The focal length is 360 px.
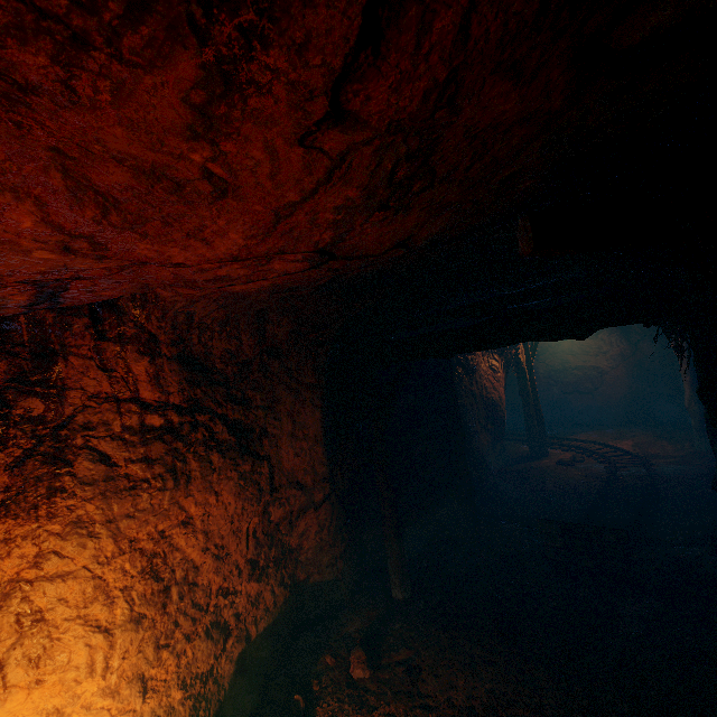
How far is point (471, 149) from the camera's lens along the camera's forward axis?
1480 mm

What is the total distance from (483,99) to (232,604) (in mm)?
5218

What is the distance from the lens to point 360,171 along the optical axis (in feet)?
4.79

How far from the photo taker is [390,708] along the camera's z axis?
3.95 m

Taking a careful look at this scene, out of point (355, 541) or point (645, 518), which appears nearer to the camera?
point (355, 541)

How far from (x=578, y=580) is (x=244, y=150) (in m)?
6.90

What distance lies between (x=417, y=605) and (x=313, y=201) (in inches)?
235

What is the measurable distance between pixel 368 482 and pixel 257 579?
2397 mm

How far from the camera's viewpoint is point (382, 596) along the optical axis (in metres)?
5.78

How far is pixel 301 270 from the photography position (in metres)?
2.56

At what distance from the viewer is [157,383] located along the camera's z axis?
11.4 feet

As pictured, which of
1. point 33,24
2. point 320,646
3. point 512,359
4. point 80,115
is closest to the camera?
point 33,24

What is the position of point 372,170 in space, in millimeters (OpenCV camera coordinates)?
(57, -770, 1471)

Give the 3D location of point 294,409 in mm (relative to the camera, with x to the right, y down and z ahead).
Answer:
(-887, 702, 4938)

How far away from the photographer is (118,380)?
10.7ft

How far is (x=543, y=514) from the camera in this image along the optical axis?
766 cm

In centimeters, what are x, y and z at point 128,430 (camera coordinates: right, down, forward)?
(-220, 69, 343)

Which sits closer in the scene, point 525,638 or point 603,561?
point 525,638

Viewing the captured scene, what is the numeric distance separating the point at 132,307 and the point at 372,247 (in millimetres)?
2231

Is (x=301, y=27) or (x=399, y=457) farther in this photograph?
(x=399, y=457)

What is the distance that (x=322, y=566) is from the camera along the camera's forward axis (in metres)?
5.55

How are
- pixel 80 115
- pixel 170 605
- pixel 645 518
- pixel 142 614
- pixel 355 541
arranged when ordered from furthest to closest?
pixel 645 518 → pixel 355 541 → pixel 170 605 → pixel 142 614 → pixel 80 115

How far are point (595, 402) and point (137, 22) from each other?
57.2 ft
